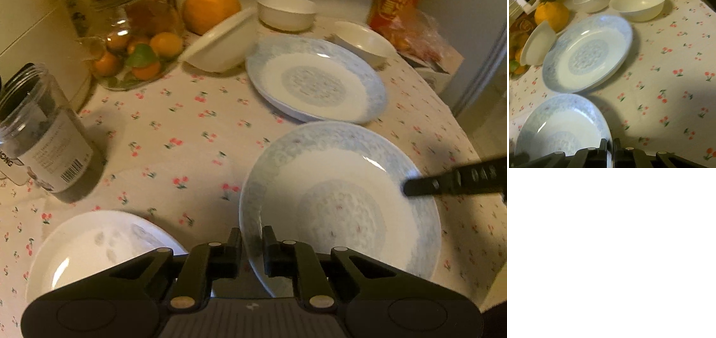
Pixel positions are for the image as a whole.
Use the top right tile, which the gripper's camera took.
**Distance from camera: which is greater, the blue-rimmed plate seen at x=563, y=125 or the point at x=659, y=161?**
The blue-rimmed plate seen at x=563, y=125 is the farther one.

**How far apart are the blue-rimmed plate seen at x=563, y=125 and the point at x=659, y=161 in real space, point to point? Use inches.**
My estimate is 5.8 in.

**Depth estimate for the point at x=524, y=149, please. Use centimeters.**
17.9 cm from the camera.

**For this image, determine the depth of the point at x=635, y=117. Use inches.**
I'd say 7.0 in.

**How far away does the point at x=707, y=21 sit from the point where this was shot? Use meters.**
Somewhere near 0.209 m.

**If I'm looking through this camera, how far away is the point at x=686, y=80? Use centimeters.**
Around 17.7 cm.

